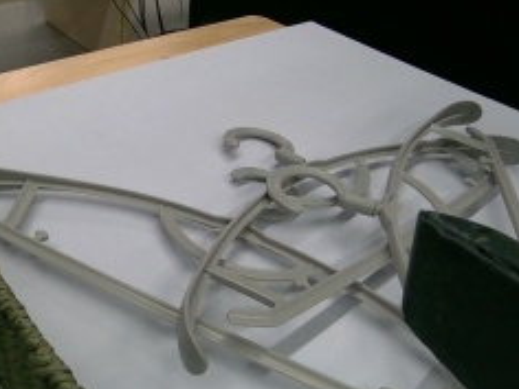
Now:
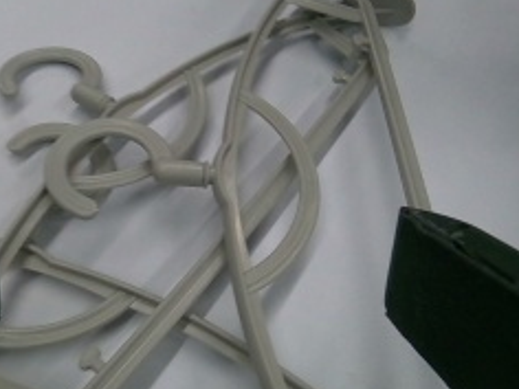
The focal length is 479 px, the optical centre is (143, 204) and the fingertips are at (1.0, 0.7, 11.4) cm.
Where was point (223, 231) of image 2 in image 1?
[388, 241]
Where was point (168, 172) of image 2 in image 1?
[351, 200]
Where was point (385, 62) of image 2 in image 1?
[506, 176]
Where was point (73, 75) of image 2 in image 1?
[272, 148]
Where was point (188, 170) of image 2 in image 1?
[364, 202]
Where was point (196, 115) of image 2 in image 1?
[362, 183]
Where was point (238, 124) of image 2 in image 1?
[398, 187]
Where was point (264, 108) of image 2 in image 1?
[417, 183]
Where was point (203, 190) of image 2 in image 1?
[370, 219]
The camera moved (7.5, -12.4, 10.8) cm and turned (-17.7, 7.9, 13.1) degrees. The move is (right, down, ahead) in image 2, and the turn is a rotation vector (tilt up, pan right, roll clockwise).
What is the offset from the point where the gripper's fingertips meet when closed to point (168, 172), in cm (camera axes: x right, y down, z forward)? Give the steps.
In image 1: (351, 200)
Lens distortion: small
With the camera's turn undone = (351, 200) rotated by (17.7, -7.9, -13.1) degrees = (264, 10)
Disparity in y = 10 - 172 = -162 px
Pixels from centre = 10 - 204 = -194 px
Depth = (focal length * move down - pixels from centre * move ahead) / disparity = (479 * (-12.4) - (-194) * 10.8) / (-162) = (-5939.6 - (-2095.2)) / (-162) = -3844.4 / (-162) = 23.7 cm
Right of the camera = (x - centre x) * depth / focal length = (168 - 143) * 23.7 / 479 = 1.2 cm
Down from the camera = (y - centre y) * depth / focal length = (172 - 204) * 23.7 / 479 = -1.6 cm
Offset = (right, down, depth) - fingertips = (1.2, -1.6, 23.7) - (1.0, 0.7, 11.4) = (0.2, -2.3, 12.3) cm
Between the fingers? no
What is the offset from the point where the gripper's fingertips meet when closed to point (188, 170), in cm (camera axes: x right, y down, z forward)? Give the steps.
In image 1: (364, 202)
Lens distortion: small
With the camera's turn undone = (364, 202) rotated by (17.7, -7.9, -13.1) degrees = (277, 10)
Disparity in y = 10 - 170 = -160 px
Pixels from centre = 10 - 204 = -194 px
Depth = (focal length * move down - pixels from centre * move ahead) / disparity = (479 * (-12.4) - (-194) * 10.8) / (-160) = (-5939.6 - (-2095.2)) / (-160) = -3844.4 / (-160) = 24.0 cm
Right of the camera = (x - centre x) * depth / focal length = (188 - 143) * 24.0 / 479 = 2.3 cm
Down from the camera = (y - centre y) * depth / focal length = (170 - 204) * 24.0 / 479 = -1.7 cm
Offset = (right, down, depth) - fingertips = (2.3, -1.7, 24.0) - (1.0, 0.7, 11.4) = (1.3, -2.4, 12.6) cm
Between the fingers? no
